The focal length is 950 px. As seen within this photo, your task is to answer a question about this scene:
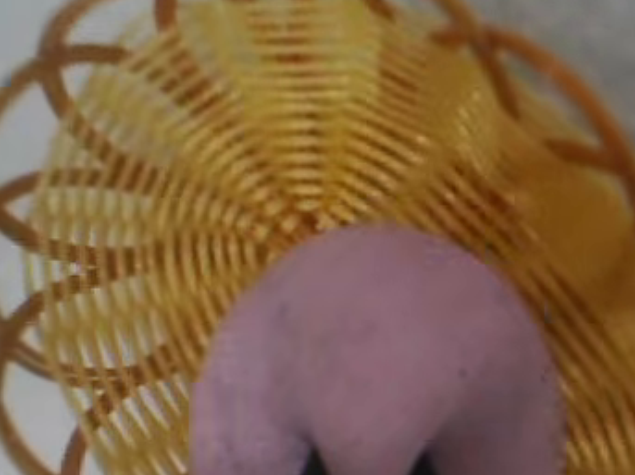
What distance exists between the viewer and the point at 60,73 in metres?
0.223

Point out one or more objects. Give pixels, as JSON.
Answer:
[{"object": "basket", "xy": [128, 220]}, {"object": "peach", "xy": [367, 359]}]

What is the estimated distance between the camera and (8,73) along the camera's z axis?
0.230 metres

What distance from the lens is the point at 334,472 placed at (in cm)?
11.3

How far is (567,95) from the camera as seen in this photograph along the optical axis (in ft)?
0.588
